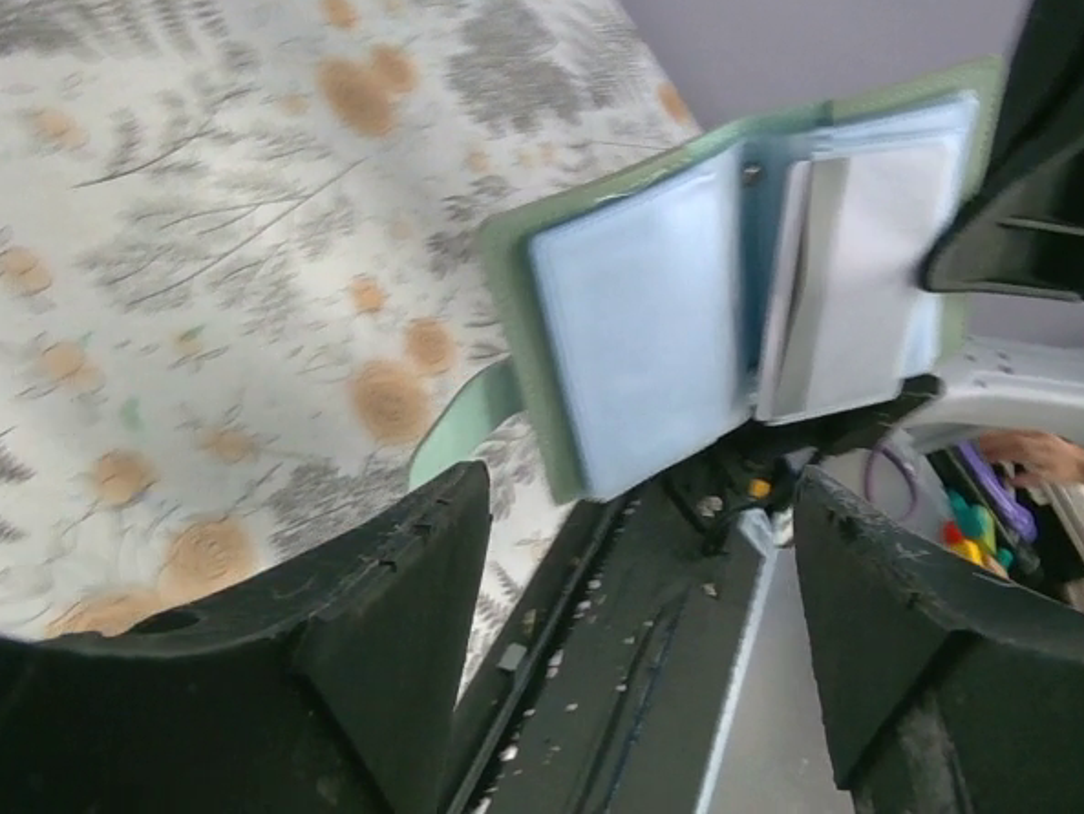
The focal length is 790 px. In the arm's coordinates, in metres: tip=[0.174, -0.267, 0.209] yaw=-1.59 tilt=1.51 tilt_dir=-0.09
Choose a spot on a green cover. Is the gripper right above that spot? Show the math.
Green cover: at (485, 403)
Where the gripper would land: (190, 667)
Gap right in the image ≈ 0.007 m
Gap up in the image ≈ 0.048 m
Image right, in the arm's axes = (cos(yaw), sin(yaw)) = (cos(-1.59), sin(-1.59)) = (-0.019, -1.000)
Image up, in the arm's axes = (-sin(yaw), cos(yaw)) = (1.000, -0.019)
Move = gap right * image right + gap up * image up = 0.007 * (-0.019, -1.000) + 0.048 * (1.000, -0.019) = (0.048, -0.008) m
New position = tip + move = (0.174, -0.267) + (0.048, -0.008) = (0.222, -0.275) m
Distance to move = sqrt(0.048^2 + (-0.008)^2) = 0.049 m
Lined up (within 0.02 m)? 0.049 >= 0.02, so no
